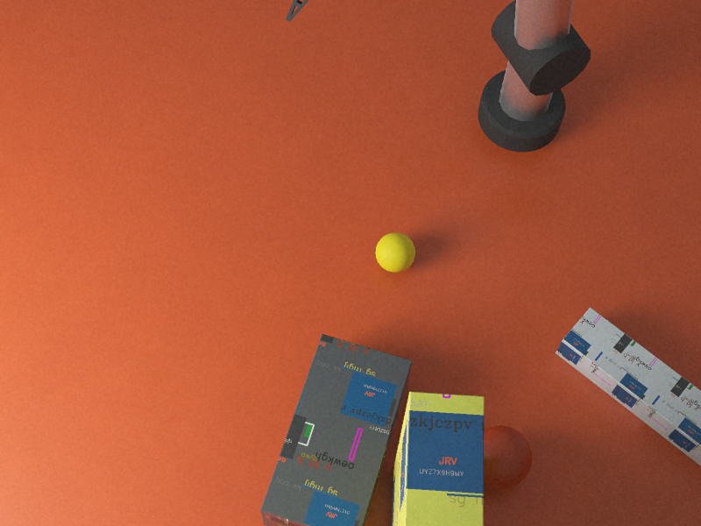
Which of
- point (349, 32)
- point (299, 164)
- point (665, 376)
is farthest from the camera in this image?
point (349, 32)

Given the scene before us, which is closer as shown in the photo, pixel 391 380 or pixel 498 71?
pixel 391 380

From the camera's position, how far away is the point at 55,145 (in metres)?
1.137

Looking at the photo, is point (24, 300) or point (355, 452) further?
point (24, 300)

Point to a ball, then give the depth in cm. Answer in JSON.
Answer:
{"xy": [395, 252], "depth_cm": 104.7}

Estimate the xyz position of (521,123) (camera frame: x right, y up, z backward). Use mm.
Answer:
(180, 147, -1119)

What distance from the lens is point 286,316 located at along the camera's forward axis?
1.056 m

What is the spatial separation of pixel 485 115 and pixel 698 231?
253 mm

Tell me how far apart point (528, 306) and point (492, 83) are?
24.8cm

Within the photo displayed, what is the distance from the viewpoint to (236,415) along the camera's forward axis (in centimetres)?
101.2

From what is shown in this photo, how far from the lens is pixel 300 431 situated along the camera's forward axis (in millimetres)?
944

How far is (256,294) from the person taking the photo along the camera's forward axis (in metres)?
1.066

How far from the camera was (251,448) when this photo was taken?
0.998 m

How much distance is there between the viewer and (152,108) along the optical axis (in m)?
1.160

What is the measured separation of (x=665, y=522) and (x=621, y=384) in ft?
0.429

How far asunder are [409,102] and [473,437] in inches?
19.35

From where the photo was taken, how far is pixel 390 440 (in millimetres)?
1000

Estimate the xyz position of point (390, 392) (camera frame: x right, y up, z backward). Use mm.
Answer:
(36, -117, -961)
